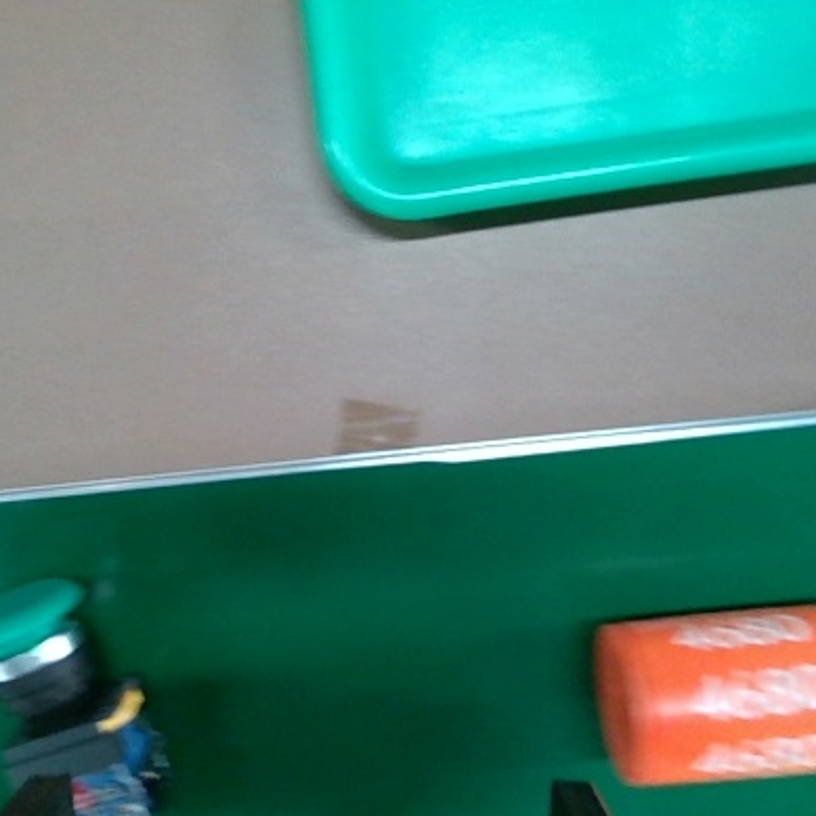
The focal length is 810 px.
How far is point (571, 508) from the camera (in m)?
0.242
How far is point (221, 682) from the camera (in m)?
0.252
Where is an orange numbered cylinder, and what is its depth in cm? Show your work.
Pixel: (793, 691)
Edge pixels: (768, 608), (782, 775)
Apparent size = sqrt((782 - 768)^2 + (775 - 608)^2) = 168 px
True size: about 4.6 cm
Depth = focal length * true size / apparent size = 810 * 4.6 / 168 = 22.2 cm
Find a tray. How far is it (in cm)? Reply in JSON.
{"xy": [458, 105], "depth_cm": 28.5}
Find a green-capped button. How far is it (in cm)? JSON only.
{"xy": [24, 617], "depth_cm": 22.9}
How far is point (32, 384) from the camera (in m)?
0.308
